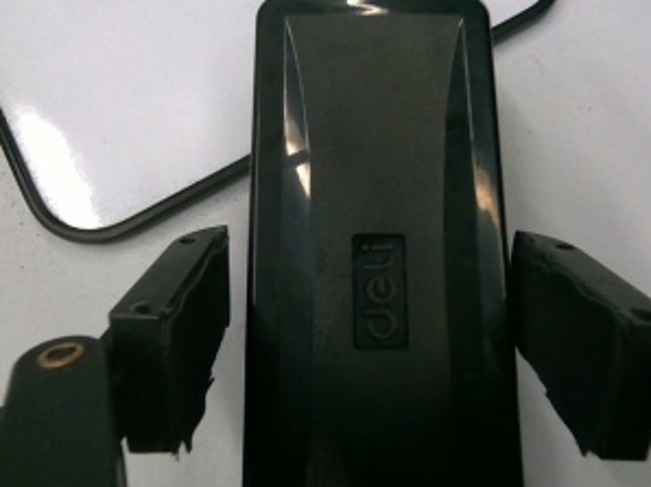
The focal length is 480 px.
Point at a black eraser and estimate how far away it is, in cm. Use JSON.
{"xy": [372, 236], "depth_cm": 8.9}
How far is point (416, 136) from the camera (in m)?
0.094
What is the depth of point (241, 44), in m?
0.132
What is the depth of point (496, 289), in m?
0.077
